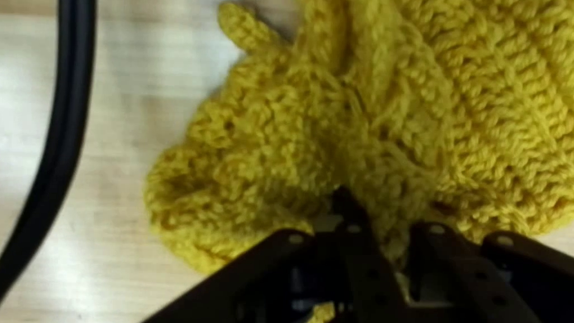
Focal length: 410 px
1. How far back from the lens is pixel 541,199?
around 149 millimeters
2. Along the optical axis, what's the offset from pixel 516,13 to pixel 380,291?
around -50 millimeters
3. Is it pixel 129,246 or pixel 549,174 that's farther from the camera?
pixel 129,246
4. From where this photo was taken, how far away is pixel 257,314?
around 101 millimeters
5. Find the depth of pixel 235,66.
around 151 millimeters
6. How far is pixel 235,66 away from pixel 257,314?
around 88 millimeters
